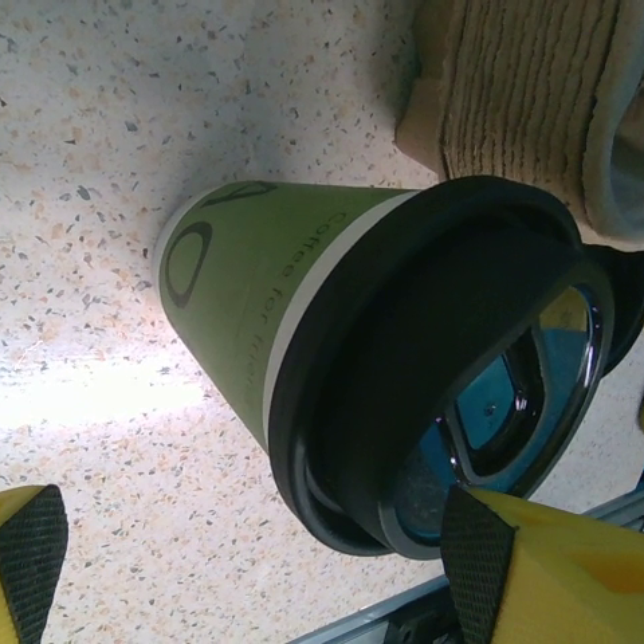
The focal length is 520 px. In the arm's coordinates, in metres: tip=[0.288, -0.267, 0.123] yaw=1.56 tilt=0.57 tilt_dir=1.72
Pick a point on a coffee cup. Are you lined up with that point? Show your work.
Coffee cup: at (259, 269)
Spot straight below the gripper: (83, 317)
Gap right in the picture ≈ 0.023 m
Gap up in the picture ≈ 0.033 m
Picture right, in the arm's axes = (cos(yaw), sin(yaw)) = (cos(1.56), sin(1.56)) = (0.011, 1.000)
Picture up, in the arm's axes = (-sin(yaw), cos(yaw)) = (-1.000, 0.011)
Move = gap right × picture right + gap up × picture up = 0.023 × (0.011, 1.000) + 0.033 × (-1.000, 0.011) = (-0.033, 0.023) m
Target = tip + move = (0.288, -0.267) + (-0.033, 0.023) = (0.255, -0.244) m
Distance to move = √((-0.033)² + 0.023²) = 0.040 m
Lined up (within 0.02 m)? 0.040 ≥ 0.02, so no
